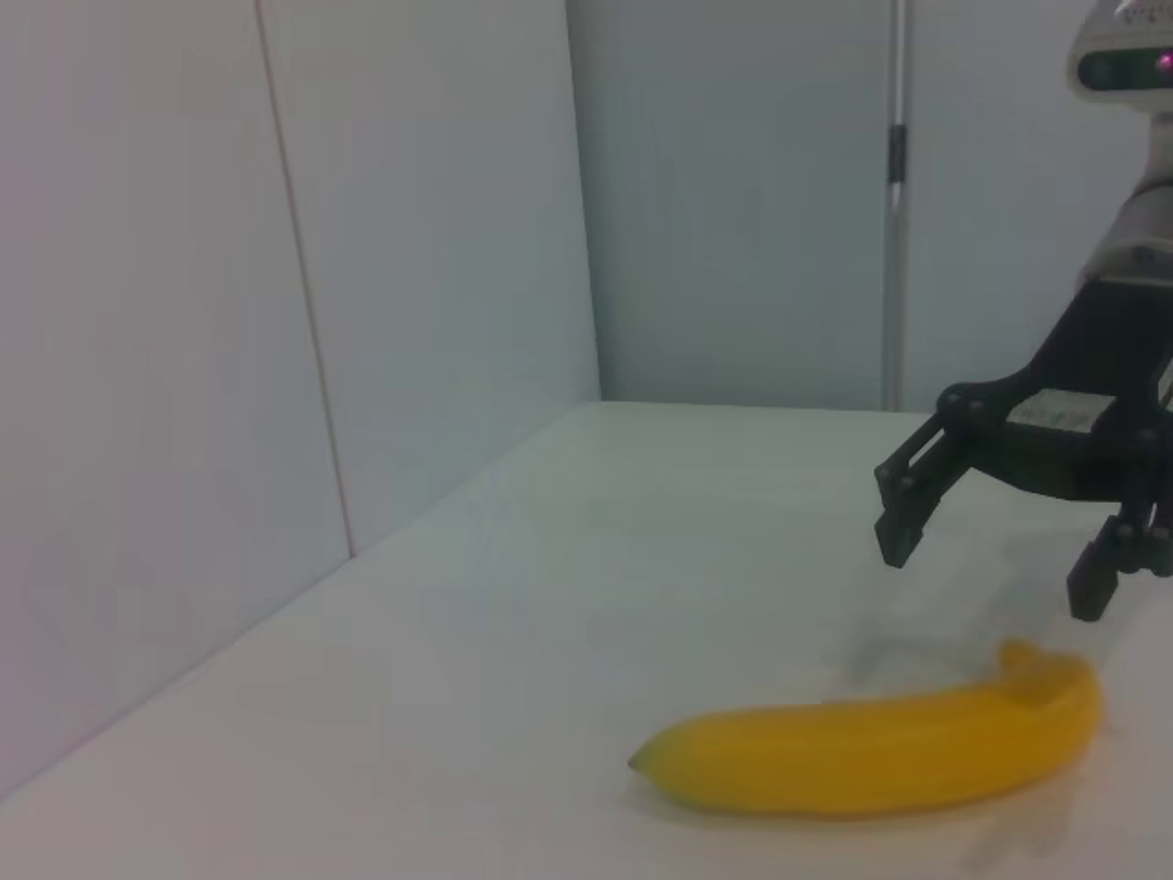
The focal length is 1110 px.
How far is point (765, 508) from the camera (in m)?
0.69
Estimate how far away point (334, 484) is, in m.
0.64
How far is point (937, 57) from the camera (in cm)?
79.4
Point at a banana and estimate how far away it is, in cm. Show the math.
Pixel: (878, 747)
Edge pixels: (673, 798), (1100, 694)
Size in the image = √((1100 - 673)² + (798 - 694)²) = 439 px
Physical size ≈ 17.0 cm
Depth = focal length × physical size / size in the image = 1110 × 17.0 / 439 = 43.0 cm
